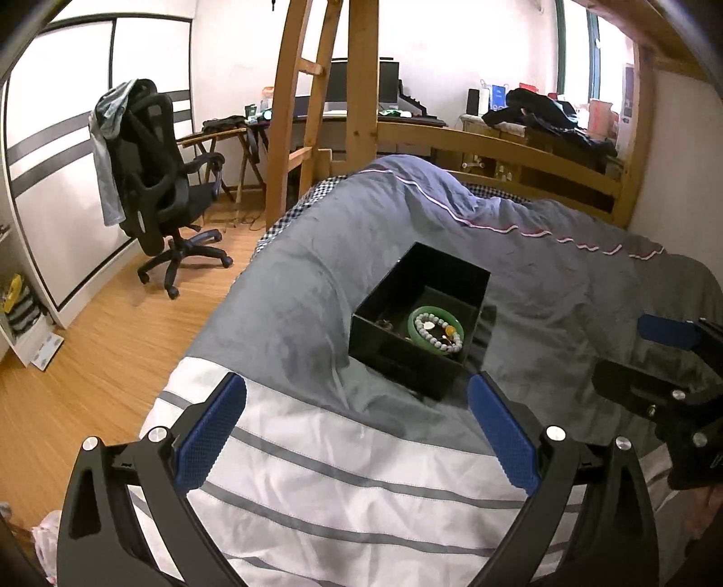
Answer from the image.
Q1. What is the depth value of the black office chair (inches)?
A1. 36.1

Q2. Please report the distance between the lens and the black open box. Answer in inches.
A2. 10.4

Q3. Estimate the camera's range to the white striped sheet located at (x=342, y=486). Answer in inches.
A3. 7.2

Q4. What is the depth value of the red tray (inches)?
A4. not in this picture

